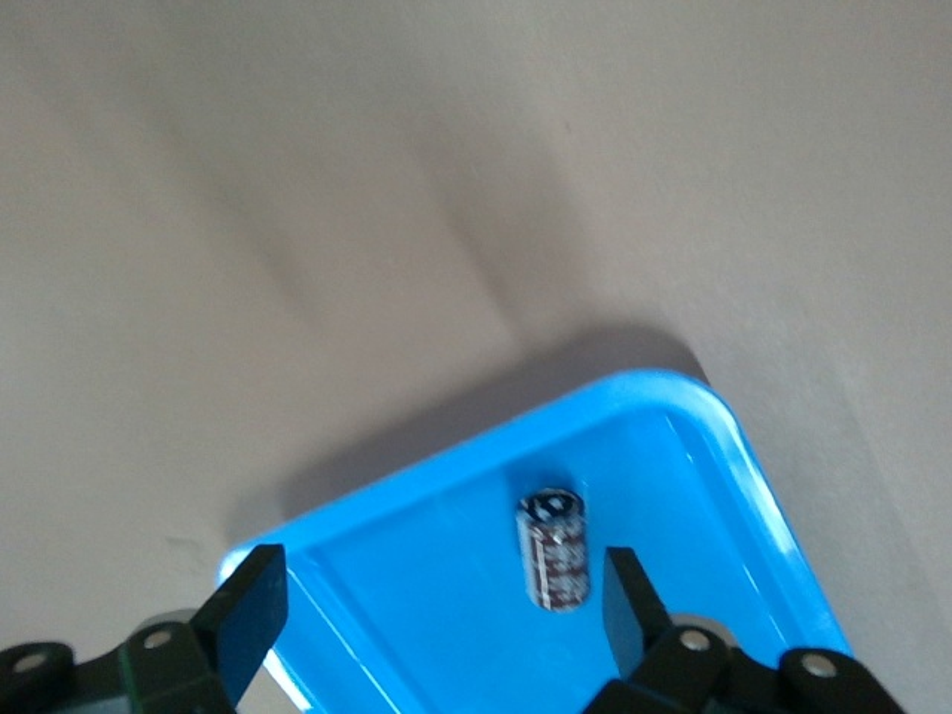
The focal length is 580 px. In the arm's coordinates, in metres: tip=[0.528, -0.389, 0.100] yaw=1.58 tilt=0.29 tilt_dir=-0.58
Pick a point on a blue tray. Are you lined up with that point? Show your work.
Blue tray: pixel (743, 448)
Going straight down, the gripper lands at: (483, 460)
Error right in the picture ≈ 0.098 m
Error up in the picture ≈ 0.010 m
Picture right, in the arm's axes = (cos(yaw), sin(yaw)) = (cos(1.58), sin(1.58)) = (-0.009, 1.000)
Picture up, in the arm's axes = (-sin(yaw), cos(yaw)) = (-1.000, -0.009)
Move = error right · picture right + error up · picture up = 0.098 · (-0.009, 1.000) + 0.010 · (-1.000, -0.009) = (-0.011, 0.098) m
Target = tip + move = (0.528, -0.389) + (-0.011, 0.098) = (0.517, -0.291) m
Distance to move = √((-0.011)² + 0.098²) = 0.099 m
Lined up (within 0.02 m)? 0.099 ≥ 0.02, so no
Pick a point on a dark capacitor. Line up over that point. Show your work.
Dark capacitor: pixel (555, 549)
Going straight down, the gripper lands at: (483, 460)
Error right in the picture ≈ 0.030 m
Error up in the picture ≈ -0.043 m
Picture right, in the arm's axes = (cos(yaw), sin(yaw)) = (cos(1.58), sin(1.58)) = (-0.009, 1.000)
Picture up, in the arm's axes = (-sin(yaw), cos(yaw)) = (-1.000, -0.009)
Move = error right · picture right + error up · picture up = 0.030 · (-0.009, 1.000) + (-0.043) · (-1.000, -0.009) = (0.043, 0.030) m
Target = tip + move = (0.528, -0.389) + (0.043, 0.030) = (0.571, -0.359) m
Distance to move = √(0.043² + 0.030²) = 0.052 m
Lined up already (within 0.02 m)? 0.052 ≥ 0.02, so no
